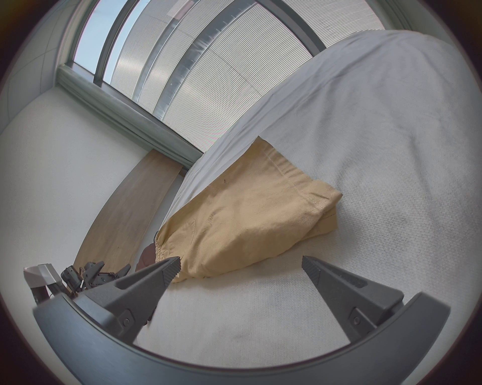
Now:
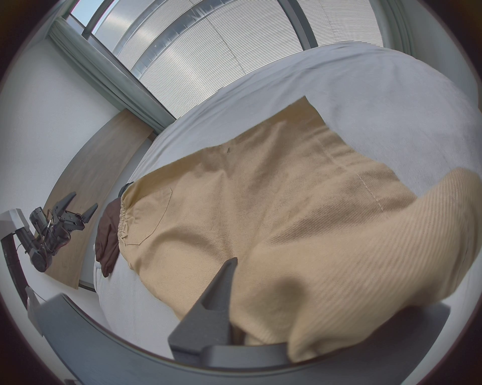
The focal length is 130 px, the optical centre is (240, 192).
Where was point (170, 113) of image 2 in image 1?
[197, 148]
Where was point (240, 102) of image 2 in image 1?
[269, 134]
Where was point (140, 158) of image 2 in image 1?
[173, 195]
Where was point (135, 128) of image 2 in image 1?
[165, 167]
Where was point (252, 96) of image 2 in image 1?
[281, 124]
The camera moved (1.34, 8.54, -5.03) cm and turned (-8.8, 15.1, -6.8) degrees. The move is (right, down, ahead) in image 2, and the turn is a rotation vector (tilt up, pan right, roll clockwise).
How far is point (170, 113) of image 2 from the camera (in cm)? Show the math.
In image 1: (197, 148)
Lens distortion: too large to triangulate
Estimated depth ≈ 109.6 cm
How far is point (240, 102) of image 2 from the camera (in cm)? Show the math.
In image 1: (269, 134)
Lens distortion: too large to triangulate
Estimated depth ≈ 36.0 cm
